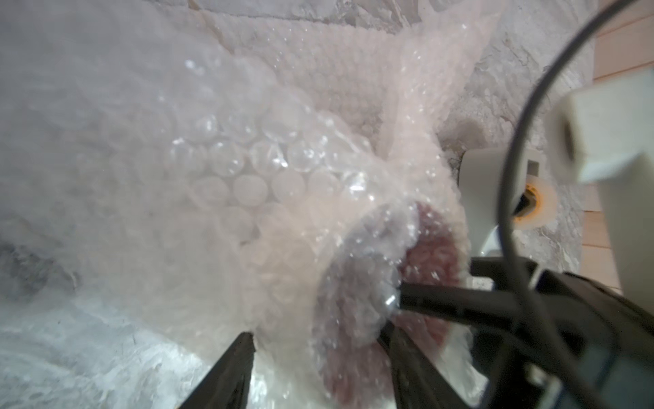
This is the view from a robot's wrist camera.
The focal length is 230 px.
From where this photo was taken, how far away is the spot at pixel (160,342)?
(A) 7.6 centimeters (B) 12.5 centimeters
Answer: B
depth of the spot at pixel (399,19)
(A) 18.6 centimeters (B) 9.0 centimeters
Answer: A
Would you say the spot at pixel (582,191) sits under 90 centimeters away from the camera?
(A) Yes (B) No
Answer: A
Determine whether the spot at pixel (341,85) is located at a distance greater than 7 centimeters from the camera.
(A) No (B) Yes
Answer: B
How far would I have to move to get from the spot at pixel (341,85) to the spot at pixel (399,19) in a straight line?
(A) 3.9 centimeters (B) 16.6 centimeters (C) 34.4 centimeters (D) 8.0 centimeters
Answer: D
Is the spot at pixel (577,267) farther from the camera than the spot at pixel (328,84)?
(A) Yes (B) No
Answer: A
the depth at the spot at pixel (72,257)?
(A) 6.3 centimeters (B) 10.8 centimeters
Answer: B
